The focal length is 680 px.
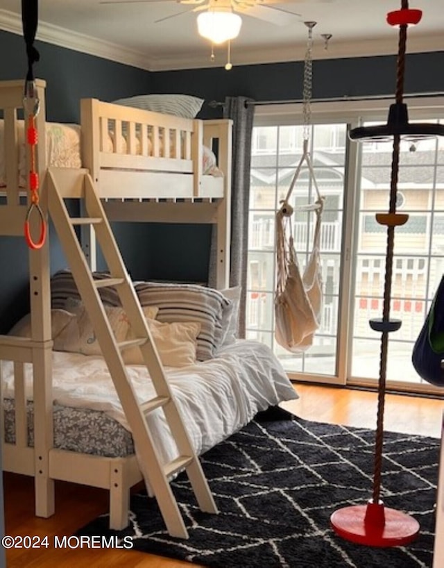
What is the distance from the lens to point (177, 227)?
528 cm

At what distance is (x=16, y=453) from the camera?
9.32 feet

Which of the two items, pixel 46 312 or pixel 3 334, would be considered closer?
pixel 46 312

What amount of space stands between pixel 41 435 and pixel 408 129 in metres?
1.86

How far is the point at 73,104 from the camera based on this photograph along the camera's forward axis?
4.47 metres

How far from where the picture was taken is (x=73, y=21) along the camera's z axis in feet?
13.1

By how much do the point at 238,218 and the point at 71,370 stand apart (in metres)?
1.94

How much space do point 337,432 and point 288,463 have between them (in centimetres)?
57

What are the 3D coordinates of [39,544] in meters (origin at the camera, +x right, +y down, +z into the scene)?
(-0.70, 0.99, 2.58)

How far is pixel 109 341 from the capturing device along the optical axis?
104 inches

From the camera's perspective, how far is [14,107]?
2676 millimetres

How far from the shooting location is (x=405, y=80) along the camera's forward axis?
446 centimetres

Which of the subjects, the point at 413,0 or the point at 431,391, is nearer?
the point at 413,0

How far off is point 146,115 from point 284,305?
4.55ft

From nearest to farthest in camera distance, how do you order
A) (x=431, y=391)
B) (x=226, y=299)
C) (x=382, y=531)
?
(x=382, y=531) < (x=226, y=299) < (x=431, y=391)

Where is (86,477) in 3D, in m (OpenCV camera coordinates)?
(-0.54, 0.77, 2.70)

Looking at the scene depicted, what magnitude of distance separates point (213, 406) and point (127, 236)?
2.17 meters

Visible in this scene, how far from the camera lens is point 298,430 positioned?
392 centimetres

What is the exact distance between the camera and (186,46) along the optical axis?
15.4ft

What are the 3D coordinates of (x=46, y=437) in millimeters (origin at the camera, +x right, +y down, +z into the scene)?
(-717, 629, 2766)

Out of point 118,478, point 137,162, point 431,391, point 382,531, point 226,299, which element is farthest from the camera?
point 431,391

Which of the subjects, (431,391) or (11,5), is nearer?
(11,5)

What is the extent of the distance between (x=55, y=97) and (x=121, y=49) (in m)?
0.73
